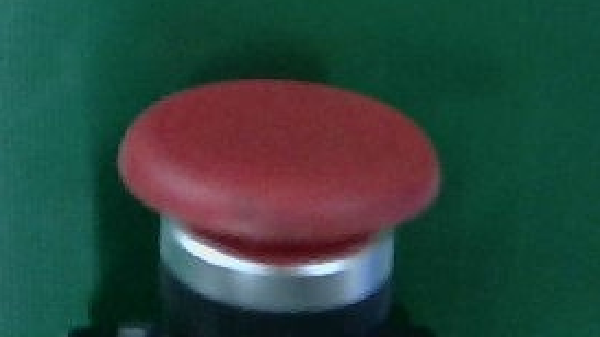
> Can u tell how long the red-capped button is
4.1 cm.
